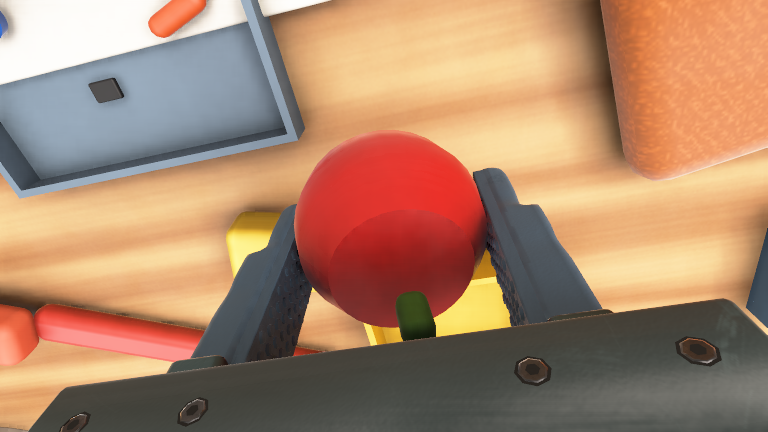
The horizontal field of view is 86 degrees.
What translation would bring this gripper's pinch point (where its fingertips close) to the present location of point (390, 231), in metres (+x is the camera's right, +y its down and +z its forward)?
(-0.002, 0.006, -0.049)

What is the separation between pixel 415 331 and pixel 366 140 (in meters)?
0.06

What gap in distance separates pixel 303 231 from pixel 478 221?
4.8 centimetres

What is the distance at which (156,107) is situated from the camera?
212mm

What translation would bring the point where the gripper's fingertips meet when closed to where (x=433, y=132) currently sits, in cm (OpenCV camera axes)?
(2.2, -4.2, 6.5)

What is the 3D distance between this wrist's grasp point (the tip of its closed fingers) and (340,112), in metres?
0.08

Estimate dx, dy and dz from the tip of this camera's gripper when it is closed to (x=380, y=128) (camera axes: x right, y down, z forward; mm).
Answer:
(-6, -44, 65)

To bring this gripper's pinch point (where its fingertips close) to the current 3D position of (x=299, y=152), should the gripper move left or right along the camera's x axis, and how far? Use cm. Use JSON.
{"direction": "left", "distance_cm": 5.0}

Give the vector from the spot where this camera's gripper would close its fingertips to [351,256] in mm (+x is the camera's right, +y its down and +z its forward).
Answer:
(-12, 12, -46)

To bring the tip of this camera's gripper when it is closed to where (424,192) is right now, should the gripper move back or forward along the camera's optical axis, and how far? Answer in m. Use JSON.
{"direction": "back", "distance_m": 0.048}

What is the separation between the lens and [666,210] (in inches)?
9.32

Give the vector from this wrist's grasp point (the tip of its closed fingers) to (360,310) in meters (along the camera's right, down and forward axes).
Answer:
(-0.010, 0.029, -0.036)

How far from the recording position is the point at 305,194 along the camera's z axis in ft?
0.39

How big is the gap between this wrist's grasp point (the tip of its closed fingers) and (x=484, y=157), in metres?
0.09

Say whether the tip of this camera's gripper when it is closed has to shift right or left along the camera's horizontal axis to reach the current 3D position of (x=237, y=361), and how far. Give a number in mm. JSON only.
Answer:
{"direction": "left", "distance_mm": 35}

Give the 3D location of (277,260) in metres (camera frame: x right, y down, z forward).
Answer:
(-0.031, 0.013, 0.121)

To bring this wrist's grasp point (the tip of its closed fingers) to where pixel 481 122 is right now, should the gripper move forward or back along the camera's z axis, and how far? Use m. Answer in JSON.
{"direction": "forward", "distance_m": 0.062}

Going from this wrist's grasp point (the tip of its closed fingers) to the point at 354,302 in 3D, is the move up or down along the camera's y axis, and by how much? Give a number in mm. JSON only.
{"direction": "down", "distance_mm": 26}

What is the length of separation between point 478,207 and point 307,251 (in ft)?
0.16

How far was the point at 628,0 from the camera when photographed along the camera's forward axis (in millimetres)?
155
